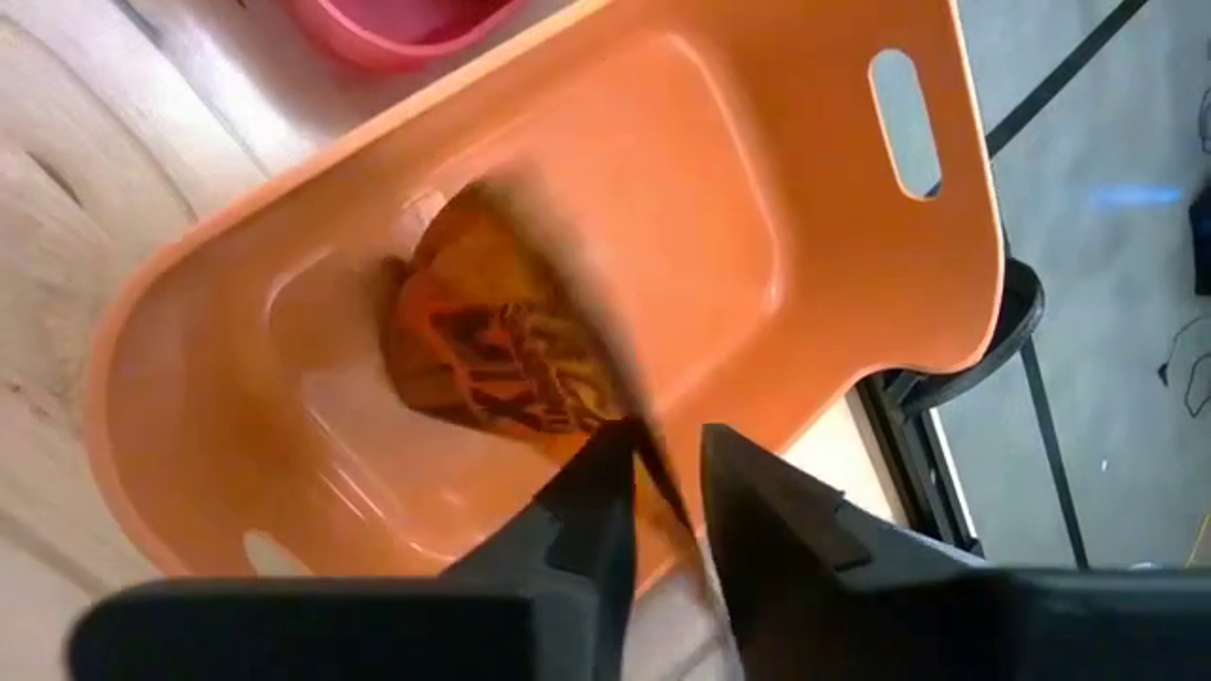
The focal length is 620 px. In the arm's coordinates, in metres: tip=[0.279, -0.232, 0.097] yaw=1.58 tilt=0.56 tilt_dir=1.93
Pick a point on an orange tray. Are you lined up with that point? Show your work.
Orange tray: pixel (795, 284)
Where the gripper would land: (501, 363)
Error right in the image ≈ 0.109 m
Error up in the image ≈ 0.019 m
Image right, in the arm's axes = (cos(yaw), sin(yaw)) = (cos(1.58), sin(1.58)) = (-0.009, 1.000)
Image up, in the arm's axes = (-sin(yaw), cos(yaw)) = (-1.000, -0.009)
Move = error right * image right + error up * image up = 0.109 * (-0.009, 1.000) + 0.019 * (-1.000, -0.009) = (-0.020, 0.109) m
Target = tip + move = (0.279, -0.232) + (-0.020, 0.109) = (0.259, -0.123) m
Distance to move = sqrt((-0.020)^2 + 0.109^2) = 0.111 m
Lined up (within 0.02 m)? 0.111 >= 0.02, so no
